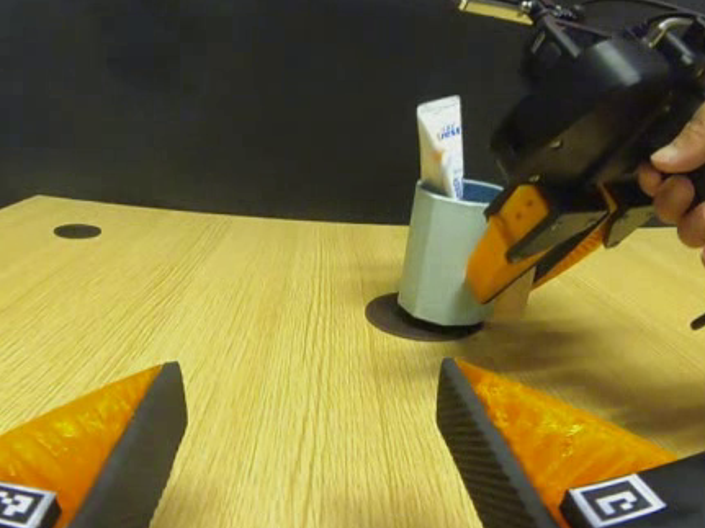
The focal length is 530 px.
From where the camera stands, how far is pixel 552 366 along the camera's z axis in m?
0.370

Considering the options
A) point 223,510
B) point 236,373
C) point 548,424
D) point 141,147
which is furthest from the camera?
point 141,147

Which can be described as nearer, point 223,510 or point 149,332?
point 223,510

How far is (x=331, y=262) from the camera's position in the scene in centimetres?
55.8

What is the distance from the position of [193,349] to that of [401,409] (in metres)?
0.154

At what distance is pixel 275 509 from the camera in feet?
0.744

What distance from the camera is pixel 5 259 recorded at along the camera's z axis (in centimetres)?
45.4

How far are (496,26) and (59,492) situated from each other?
657mm

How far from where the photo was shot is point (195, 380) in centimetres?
32.8

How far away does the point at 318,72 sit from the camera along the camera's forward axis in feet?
1.932

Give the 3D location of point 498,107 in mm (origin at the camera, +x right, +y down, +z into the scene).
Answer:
(189, -218, 619)

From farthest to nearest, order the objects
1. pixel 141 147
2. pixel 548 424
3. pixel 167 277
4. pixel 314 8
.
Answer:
1. pixel 141 147
2. pixel 314 8
3. pixel 167 277
4. pixel 548 424

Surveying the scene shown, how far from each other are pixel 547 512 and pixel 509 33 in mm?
631

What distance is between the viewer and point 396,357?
0.383m

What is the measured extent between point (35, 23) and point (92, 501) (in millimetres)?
715

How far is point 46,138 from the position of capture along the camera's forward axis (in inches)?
24.32

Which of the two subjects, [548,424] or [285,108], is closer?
[548,424]

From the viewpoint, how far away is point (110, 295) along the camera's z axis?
0.424 meters

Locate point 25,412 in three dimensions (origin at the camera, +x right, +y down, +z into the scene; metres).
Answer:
(-0.184, 0.111, 0.255)

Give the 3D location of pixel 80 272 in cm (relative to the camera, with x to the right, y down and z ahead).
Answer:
(-25.7, 2.0, 45.8)

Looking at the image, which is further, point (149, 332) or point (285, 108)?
point (285, 108)

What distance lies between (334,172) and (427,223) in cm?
31.8

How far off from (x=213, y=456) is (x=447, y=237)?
0.712ft
